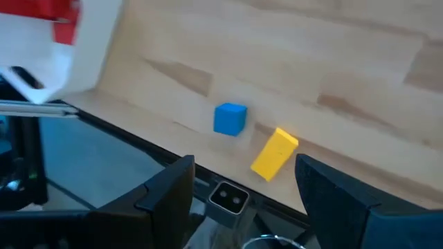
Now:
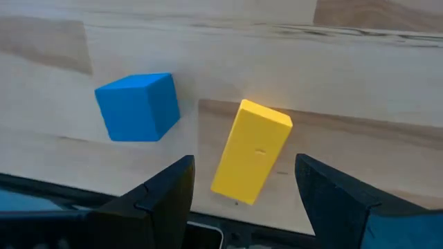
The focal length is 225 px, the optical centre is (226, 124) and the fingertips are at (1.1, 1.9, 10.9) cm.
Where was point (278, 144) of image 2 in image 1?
[289, 152]
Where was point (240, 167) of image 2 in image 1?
[268, 159]
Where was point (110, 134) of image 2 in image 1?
[214, 128]
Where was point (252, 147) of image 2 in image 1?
[277, 151]
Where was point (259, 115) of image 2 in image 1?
[284, 137]
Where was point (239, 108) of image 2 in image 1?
[275, 131]
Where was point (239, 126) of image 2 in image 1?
[273, 139]
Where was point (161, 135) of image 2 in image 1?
[237, 134]
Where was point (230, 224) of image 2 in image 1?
[253, 192]
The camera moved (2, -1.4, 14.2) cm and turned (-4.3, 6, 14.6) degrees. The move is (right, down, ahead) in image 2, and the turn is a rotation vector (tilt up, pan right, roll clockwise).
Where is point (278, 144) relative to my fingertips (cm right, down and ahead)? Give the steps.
In image 1: (289, 152)
Lens distortion: small
With the camera's turn undone = (289, 152) rotated by (4.3, -6, -14.6) degrees = (267, 121)
Shift in y = 121 - 144 = -23 px
Pixels from centre = 121 - 124 = -3 px
Depth = (focal length · move down - pixels from centre · move ahead) / shift = (225 · (-1.4) - (-3) · 14.2) / (-23) = (-315 - (-42.6)) / (-23) = -272.4 / (-23) = 11.8 cm
Right of the camera = (x - centre x) · depth / focal length = (278 - 226) · 11.8 / 225 = 2.7 cm
Down from the camera = (y - centre y) · depth / focal length = (144 - 124) · 11.8 / 225 = 1.0 cm
Offset = (right, down, depth) - fingertips = (2.7, 1.0, 11.8) - (1.1, 1.9, 10.9) = (1.6, -0.9, 0.9) cm
If I closed now, would that point be between the fingertips? maybe
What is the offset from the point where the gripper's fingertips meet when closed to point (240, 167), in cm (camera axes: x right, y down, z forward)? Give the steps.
In image 1: (268, 159)
Lens distortion: small
With the camera's turn undone = (268, 159) rotated by (4.3, -6, -14.6) degrees = (249, 133)
Shift in y = 133 - 167 = -34 px
Pixels from centre = 133 - 124 = 9 px
Depth = (focal length · move down - pixels from centre · move ahead) / shift = (225 · (-1.4) - 9 · 14.2) / (-34) = (-315 - 127.8) / (-34) = -442.8 / (-34) = 13.0 cm
Right of the camera = (x - centre x) · depth / focal length = (240 - 226) · 13.0 / 225 = 0.8 cm
Down from the camera = (y - centre y) · depth / focal length = (167 - 124) · 13.0 / 225 = 2.5 cm
Offset = (right, down, depth) - fingertips = (0.8, 2.5, 13.0) - (1.1, 1.9, 10.9) = (-0.3, 0.6, 2.1) cm
If I closed now, would that point be between the fingertips? no
